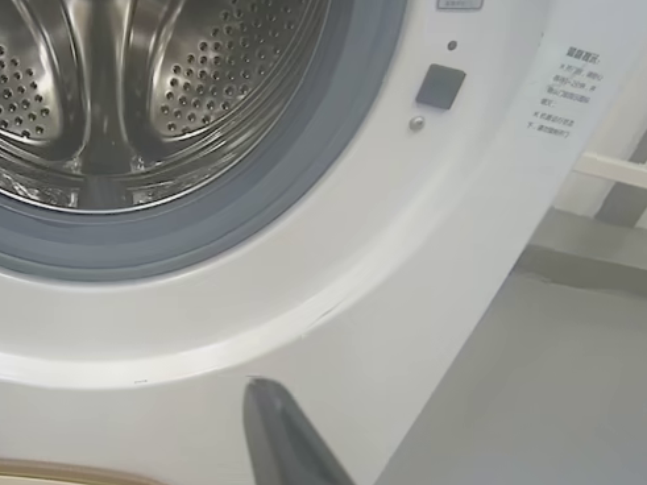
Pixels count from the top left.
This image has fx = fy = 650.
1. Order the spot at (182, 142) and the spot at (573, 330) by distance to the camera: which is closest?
the spot at (182, 142)
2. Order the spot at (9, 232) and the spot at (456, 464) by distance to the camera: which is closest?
the spot at (9, 232)
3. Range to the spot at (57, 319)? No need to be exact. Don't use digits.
forty centimetres
